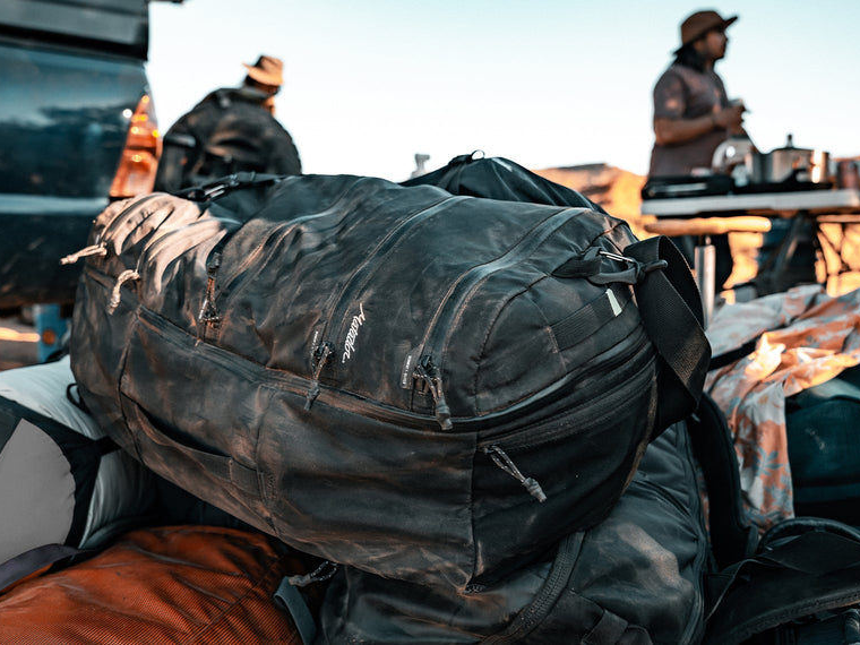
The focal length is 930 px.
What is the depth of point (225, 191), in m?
1.286
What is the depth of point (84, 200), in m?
2.001
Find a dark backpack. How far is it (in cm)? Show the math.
Position in the image: (389, 366)
Endpoints: (77, 334), (697, 393)
Apparent span = √((697 - 77)² + (393 - 334)²) = 623 px
Actual span ≈ 62.3 cm
Distance from the camera = focal length · actual span / apparent span = 930 · 62.3 / 623 = 93.0 cm
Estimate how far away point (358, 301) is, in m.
0.924
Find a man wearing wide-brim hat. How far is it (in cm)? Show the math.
Position in the image: (695, 111)
Endpoints: (695, 11), (717, 285)
Apparent span = √((717 - 695)² + (285 - 11)²) = 275 px
Actual span ≈ 91.8 cm
Distance from the camera = focal length · actual span / apparent span = 930 · 91.8 / 275 = 310.5 cm
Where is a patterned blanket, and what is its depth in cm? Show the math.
Position in the image: (784, 371)
Endpoints: (746, 509), (820, 287)
Apparent span = √((820 - 746)² + (509 - 287)²) = 234 px
Actual span ≈ 36.0 cm
Distance from the camera = focal length · actual span / apparent span = 930 · 36.0 / 234 = 143.1 cm
